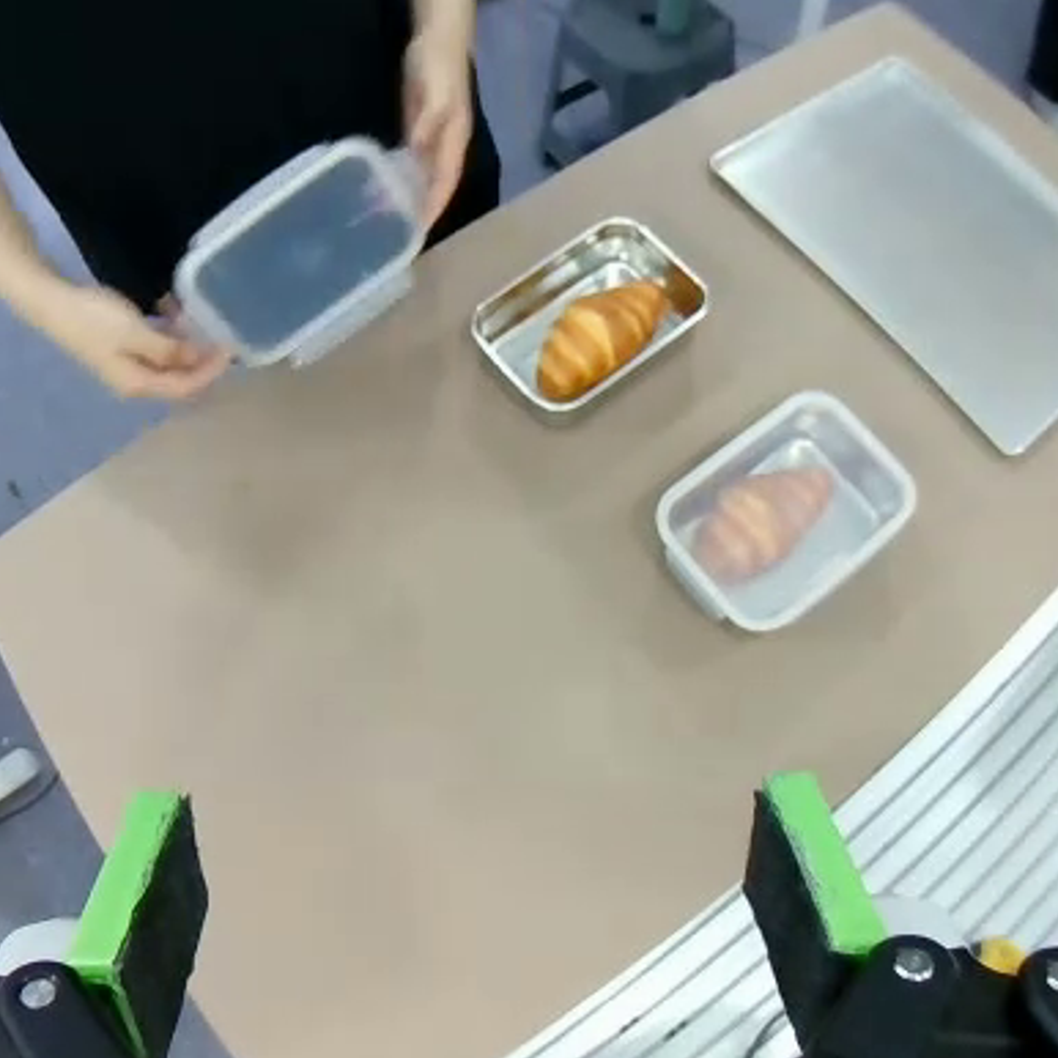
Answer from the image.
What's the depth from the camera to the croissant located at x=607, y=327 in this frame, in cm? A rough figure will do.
81
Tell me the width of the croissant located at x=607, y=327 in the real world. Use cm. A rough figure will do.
7
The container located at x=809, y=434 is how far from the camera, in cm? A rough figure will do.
79
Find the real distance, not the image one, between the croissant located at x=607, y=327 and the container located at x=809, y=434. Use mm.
190
